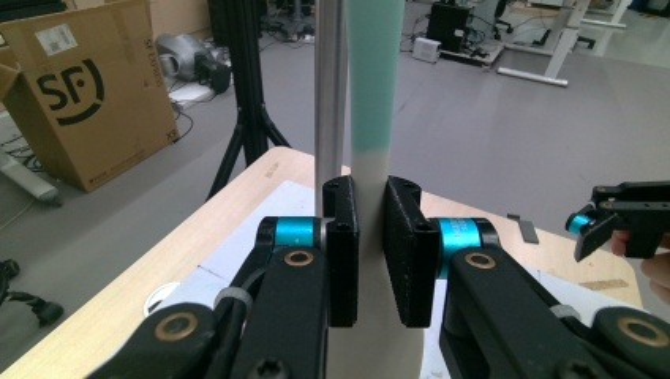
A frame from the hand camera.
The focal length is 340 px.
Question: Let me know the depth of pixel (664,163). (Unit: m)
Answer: I'd say 1.82 m.

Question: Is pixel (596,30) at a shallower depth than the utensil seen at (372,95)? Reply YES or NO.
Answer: NO

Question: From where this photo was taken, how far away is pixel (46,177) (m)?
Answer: It's about 1.53 m away.

